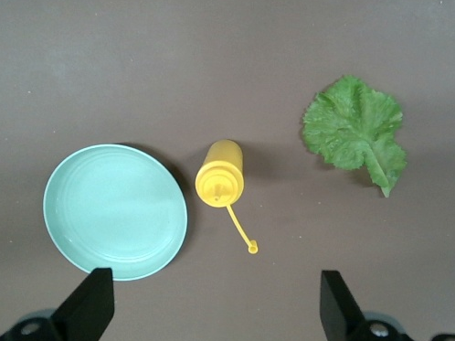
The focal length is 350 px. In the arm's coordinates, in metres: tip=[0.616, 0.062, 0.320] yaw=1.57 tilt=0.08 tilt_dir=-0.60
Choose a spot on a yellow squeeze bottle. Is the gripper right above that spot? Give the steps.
Yellow squeeze bottle: at (219, 175)
Going straight down, the gripper lands at: (238, 176)
Offset right in the image ≈ -0.018 m
Offset up in the image ≈ 0.004 m
Image right, in the arm's axes = (cos(yaw), sin(yaw)) = (cos(1.57), sin(1.57)) = (0.001, 1.000)
Image up, in the arm's axes = (-sin(yaw), cos(yaw)) = (-1.000, 0.001)
Move = offset right × image right + offset up × image up = -0.018 × (0.001, 1.000) + 0.004 × (-1.000, 0.001) = (-0.004, -0.018) m
Target = tip + move = (0.616, 0.062) + (-0.004, -0.018) = (0.612, 0.044) m
Distance to move = √((-0.004)² + (-0.018)²) = 0.018 m
Lined up (within 0.02 m)? 0.018 < 0.02, so yes
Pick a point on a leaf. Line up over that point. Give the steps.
Leaf: at (352, 121)
Going straight down, the gripper lands at: (238, 176)
Offset right in the image ≈ 0.142 m
Offset up in the image ≈ 0.041 m
Image right, in the arm's axes = (cos(yaw), sin(yaw)) = (cos(1.57), sin(1.57)) = (0.001, 1.000)
Image up, in the arm's axes = (-sin(yaw), cos(yaw)) = (-1.000, 0.001)
Move = offset right × image right + offset up × image up = 0.142 × (0.001, 1.000) + 0.041 × (-1.000, 0.001) = (-0.041, 0.142) m
Target = tip + move = (0.616, 0.062) + (-0.041, 0.142) = (0.575, 0.204) m
Distance to move = √((-0.041)² + 0.142²) = 0.148 m
Lined up before the move (within 0.02 m)? 0.148 ≥ 0.02, so no
